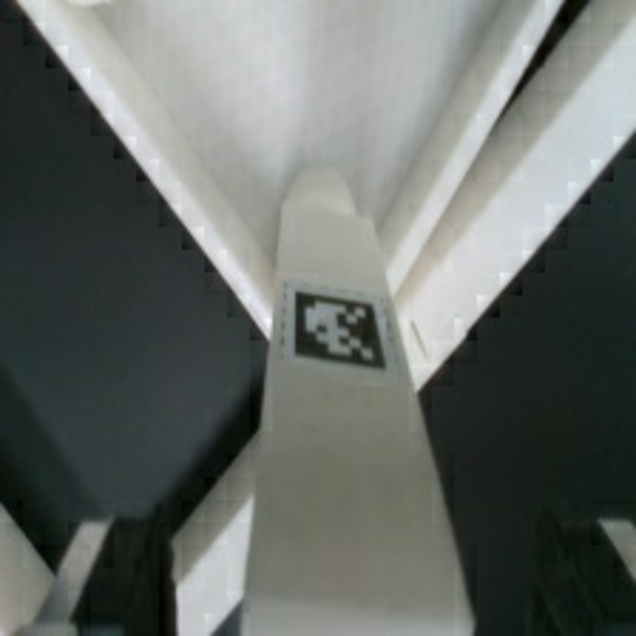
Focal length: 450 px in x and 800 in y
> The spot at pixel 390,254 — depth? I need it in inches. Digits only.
6.7
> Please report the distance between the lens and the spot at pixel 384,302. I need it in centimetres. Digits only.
11.7
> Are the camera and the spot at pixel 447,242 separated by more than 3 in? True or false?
True.
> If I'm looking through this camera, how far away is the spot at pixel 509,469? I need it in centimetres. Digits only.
22.6
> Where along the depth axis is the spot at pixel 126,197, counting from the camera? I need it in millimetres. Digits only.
185
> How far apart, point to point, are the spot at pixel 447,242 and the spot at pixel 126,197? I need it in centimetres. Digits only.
12.9
